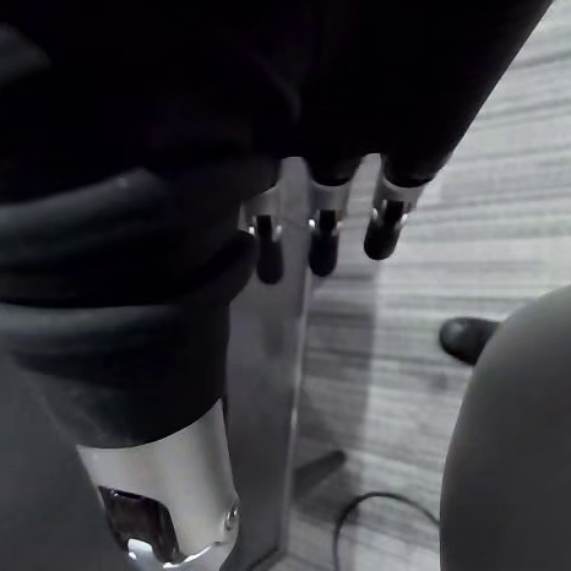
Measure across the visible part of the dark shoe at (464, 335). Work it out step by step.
Physical size ≈ 6.6 cm
Endpoints: (454, 357), (473, 317)
Size in the image = √((473 - 454)² + (357 - 317)²) = 44 px
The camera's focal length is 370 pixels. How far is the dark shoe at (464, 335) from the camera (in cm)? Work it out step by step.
Distance = focal length · physical size / size in the image = 370 · 6.6 / 44 = 55.5 cm
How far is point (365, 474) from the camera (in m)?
0.611
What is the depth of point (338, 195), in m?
0.135
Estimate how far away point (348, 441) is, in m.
0.628
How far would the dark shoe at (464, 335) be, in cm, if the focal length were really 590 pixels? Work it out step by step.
Distance = focal length · physical size / size in the image = 590 · 6.6 / 44 = 88.5 cm
